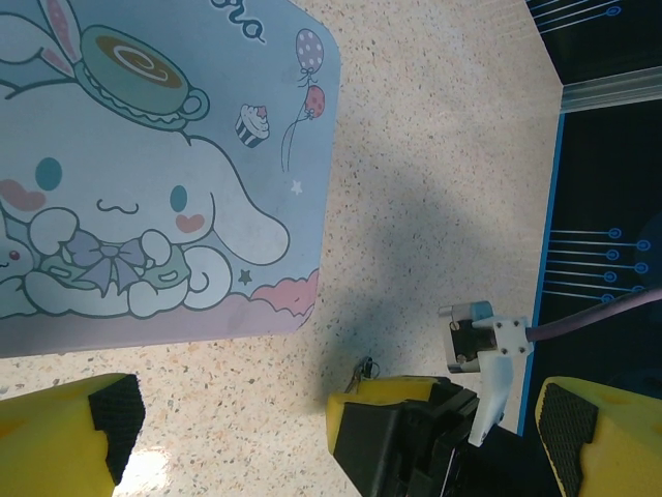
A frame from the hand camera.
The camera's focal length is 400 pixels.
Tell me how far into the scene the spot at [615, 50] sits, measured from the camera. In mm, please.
638 millimeters
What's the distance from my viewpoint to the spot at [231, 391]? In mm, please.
233 millimeters
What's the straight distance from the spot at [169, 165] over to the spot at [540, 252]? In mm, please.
671 millimeters
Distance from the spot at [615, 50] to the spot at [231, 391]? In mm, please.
767 millimeters
